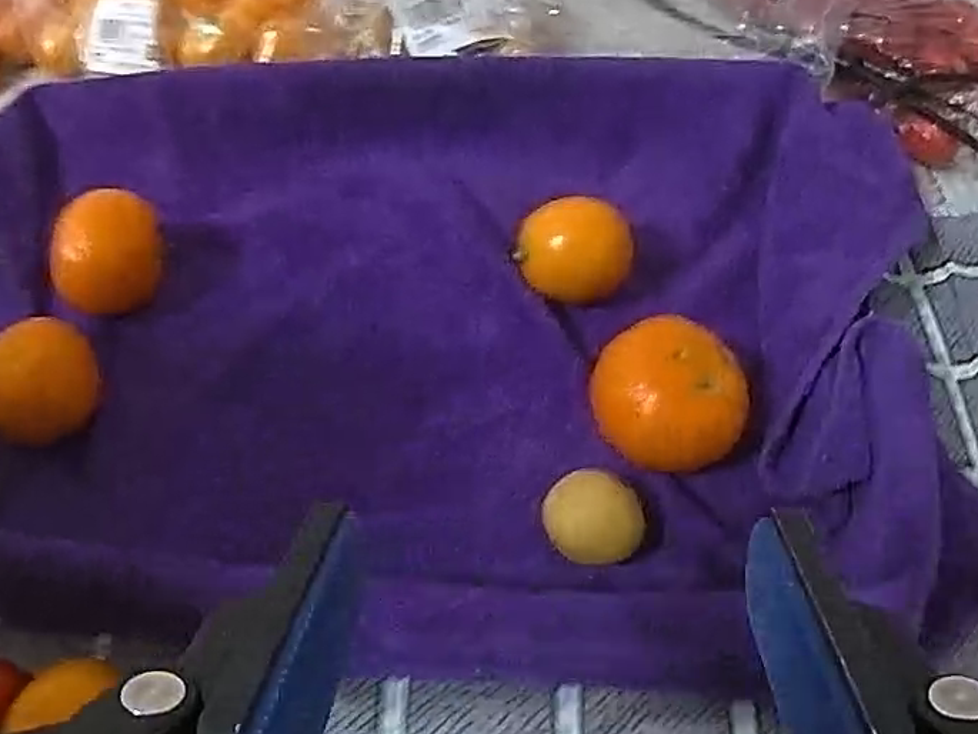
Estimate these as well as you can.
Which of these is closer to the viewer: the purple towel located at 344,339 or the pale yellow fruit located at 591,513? The pale yellow fruit is the nearer one.
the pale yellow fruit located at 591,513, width I'd put it at 2.4 cm.
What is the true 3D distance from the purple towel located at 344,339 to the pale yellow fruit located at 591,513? About 10.4 cm apart.
